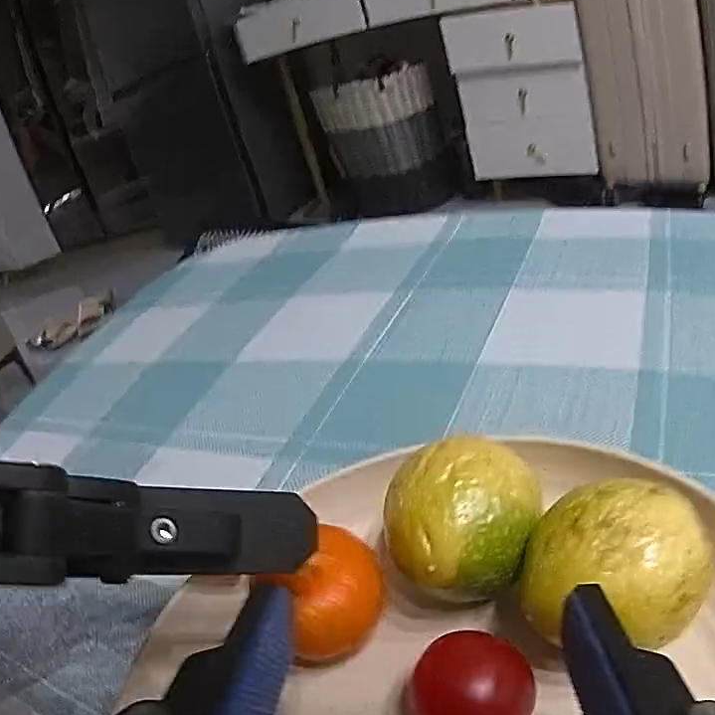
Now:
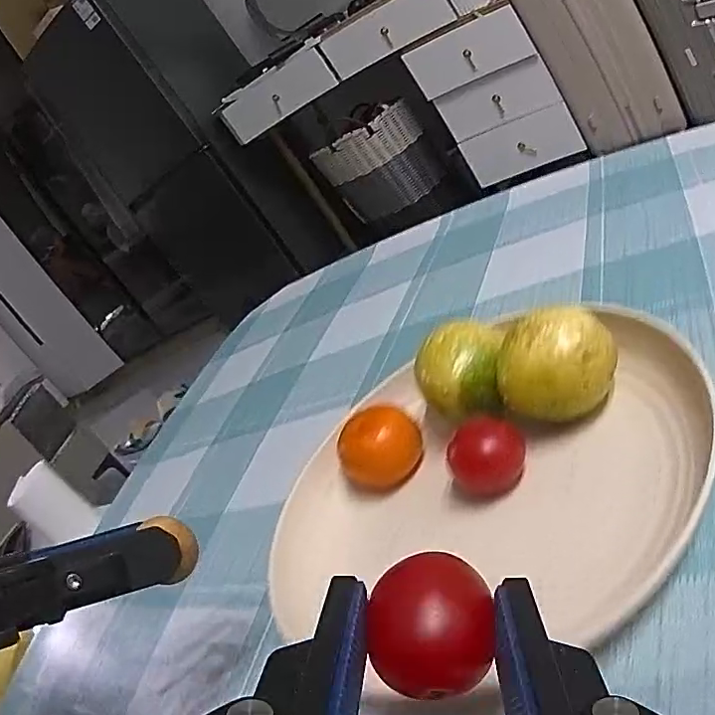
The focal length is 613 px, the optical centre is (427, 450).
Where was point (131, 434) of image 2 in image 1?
[44, 331]
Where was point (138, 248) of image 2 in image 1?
[108, 138]
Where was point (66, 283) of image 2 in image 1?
[28, 155]
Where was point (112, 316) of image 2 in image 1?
[65, 199]
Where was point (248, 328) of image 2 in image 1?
[177, 280]
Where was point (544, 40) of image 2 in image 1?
[594, 50]
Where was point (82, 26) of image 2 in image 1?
out of view
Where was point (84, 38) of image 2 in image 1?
out of view
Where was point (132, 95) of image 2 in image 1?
out of view
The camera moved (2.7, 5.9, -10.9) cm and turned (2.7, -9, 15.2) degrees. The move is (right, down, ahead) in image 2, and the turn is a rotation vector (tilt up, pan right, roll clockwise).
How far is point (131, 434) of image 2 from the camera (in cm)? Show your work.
In image 1: (44, 331)
Lens distortion: too large to triangulate
Estimated depth ~ 208.3 cm
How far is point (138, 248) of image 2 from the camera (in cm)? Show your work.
In image 1: (108, 138)
Lens distortion: too large to triangulate
Estimated depth ~ 229.0 cm
